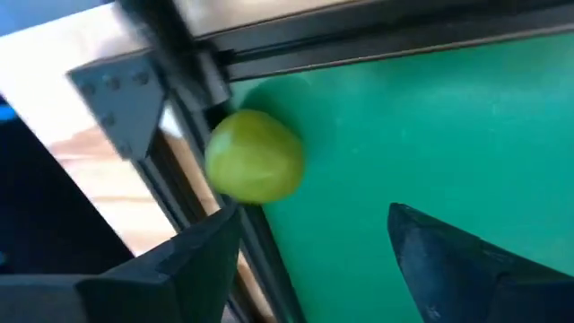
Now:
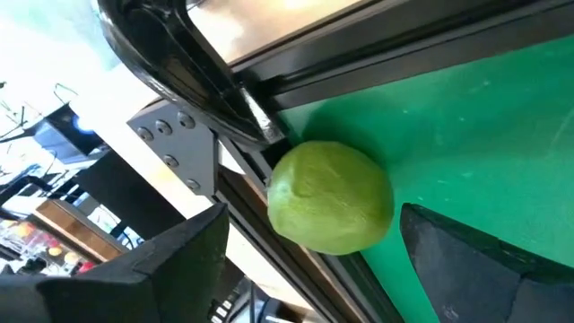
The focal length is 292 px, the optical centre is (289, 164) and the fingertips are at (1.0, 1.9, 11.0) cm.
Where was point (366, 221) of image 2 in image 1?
[285, 169]
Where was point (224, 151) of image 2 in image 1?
[167, 111]
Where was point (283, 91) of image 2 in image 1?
[237, 62]
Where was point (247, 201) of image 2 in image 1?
[170, 169]
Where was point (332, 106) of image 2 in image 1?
[266, 86]
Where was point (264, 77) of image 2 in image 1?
[222, 48]
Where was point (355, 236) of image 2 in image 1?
[276, 181]
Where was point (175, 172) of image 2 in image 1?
[107, 132]
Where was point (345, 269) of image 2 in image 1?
[254, 229]
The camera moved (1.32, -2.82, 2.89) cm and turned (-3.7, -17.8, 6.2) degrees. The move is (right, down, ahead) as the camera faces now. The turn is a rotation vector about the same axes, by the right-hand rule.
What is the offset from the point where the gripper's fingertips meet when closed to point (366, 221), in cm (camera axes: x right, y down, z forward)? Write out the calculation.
In image 1: (285, 169)
Lens distortion: small
With the camera's turn undone = (285, 169) rotated by (3.7, 17.8, -6.2) degrees = (378, 145)
Disparity in y = 145 - 221 = -76 px
Pixels from centre = 145 - 164 = -19 px
Depth = (focal length * move down - pixels from centre * move ahead) / disparity = (292 * (-2.82) - (-19) * 2.89) / (-76) = (-823.44 - (-54.91)) / (-76) = -768.53 / (-76) = 10.1 cm
Right of the camera = (x - centre x) * depth / focal length = (366 - 289) * 10.1 / 292 = 2.7 cm
Down from the camera = (y - centre y) * depth / focal length = (221 - 164) * 10.1 / 292 = 2.0 cm
Offset = (right, down, depth) - fingertips = (2.7, 2.0, 10.1) - (1.0, 1.9, 11.0) = (1.7, 0.1, -0.9) cm
Between the fingers? yes
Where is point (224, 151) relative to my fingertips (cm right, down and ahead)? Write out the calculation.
In image 1: (167, 111)
Lens distortion: small
With the camera's turn undone = (167, 111) rotated by (3.7, 17.8, -6.2) degrees = (258, 104)
Disparity in y = 104 - 151 = -47 px
Pixels from centre = 104 - 164 = -60 px
Depth = (focal length * move down - pixels from centre * move ahead) / disparity = (292 * (-2.82) - (-60) * 2.89) / (-47) = (-823.44 - (-173.4)) / (-47) = -650.04 / (-47) = 13.8 cm
Right of the camera = (x - centre x) * depth / focal length = (224 - 289) * 13.8 / 292 = -3.1 cm
Down from the camera = (y - centre y) * depth / focal length = (151 - 164) * 13.8 / 292 = -0.6 cm
Offset = (right, down, depth) - fingertips = (-3.1, -0.6, 13.8) - (1.0, 1.9, 11.0) = (-4.1, -2.5, 2.8) cm
Between the fingers? no
